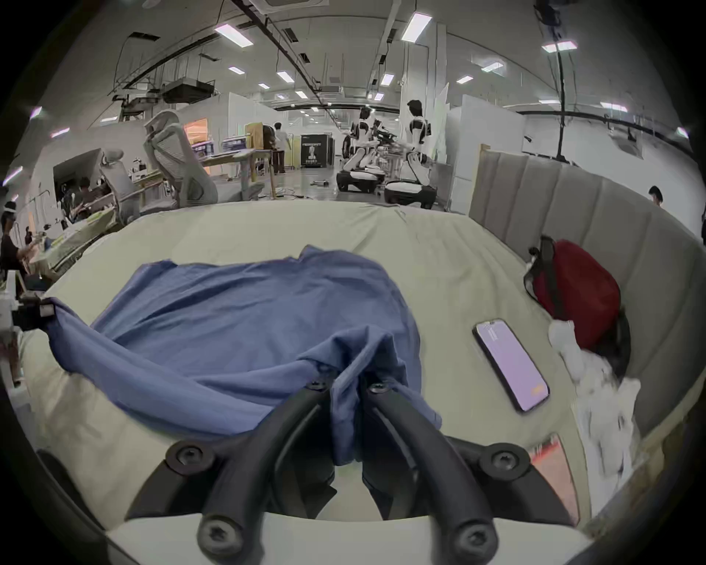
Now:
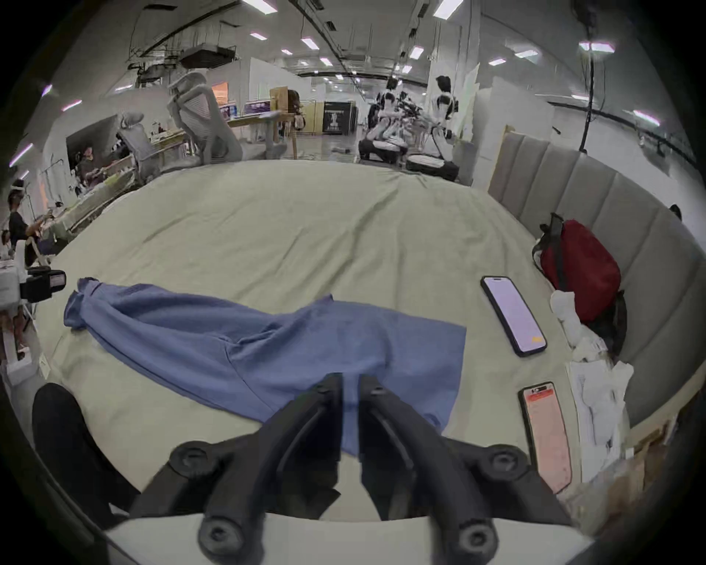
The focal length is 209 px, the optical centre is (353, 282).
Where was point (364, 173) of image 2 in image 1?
[341, 213]
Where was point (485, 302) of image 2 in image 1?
[479, 355]
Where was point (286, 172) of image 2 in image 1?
[259, 216]
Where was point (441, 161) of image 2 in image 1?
[419, 186]
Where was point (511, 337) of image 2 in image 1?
[510, 394]
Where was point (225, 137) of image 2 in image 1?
[199, 178]
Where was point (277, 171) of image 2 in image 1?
[251, 215]
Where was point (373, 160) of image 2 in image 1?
[351, 191]
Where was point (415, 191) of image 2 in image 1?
[394, 227]
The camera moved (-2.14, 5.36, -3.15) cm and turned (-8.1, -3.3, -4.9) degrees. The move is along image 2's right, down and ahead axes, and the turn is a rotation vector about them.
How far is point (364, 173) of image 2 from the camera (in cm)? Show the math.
Match in image 1: (341, 213)
Lens distortion: too large to triangulate
Estimated depth ≈ 73.1 cm
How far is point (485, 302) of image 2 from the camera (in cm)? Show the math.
Match in image 1: (479, 355)
Lens distortion: too large to triangulate
Estimated depth ≈ 29.4 cm
